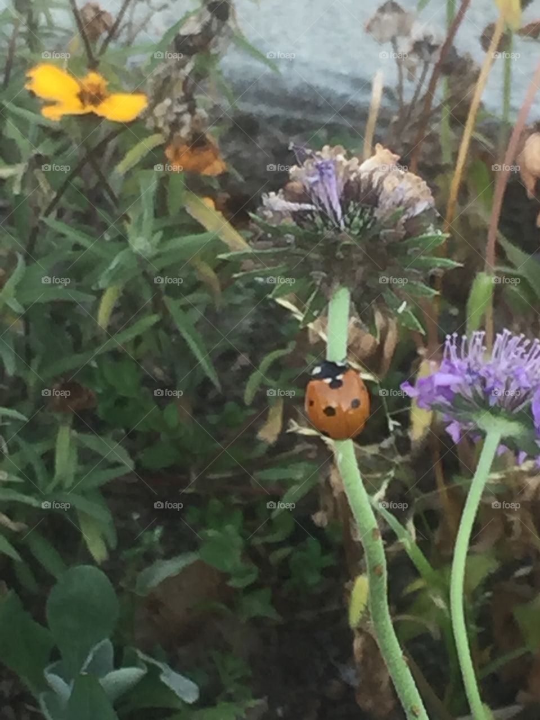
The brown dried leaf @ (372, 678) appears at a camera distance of seventeen centimetres.
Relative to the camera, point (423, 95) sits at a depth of seventeen centimetres.
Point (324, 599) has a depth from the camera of seventeen centimetres.
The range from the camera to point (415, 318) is sixteen centimetres.
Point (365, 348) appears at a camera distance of sixteen centimetres.
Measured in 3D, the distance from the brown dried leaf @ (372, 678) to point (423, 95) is eight centimetres.
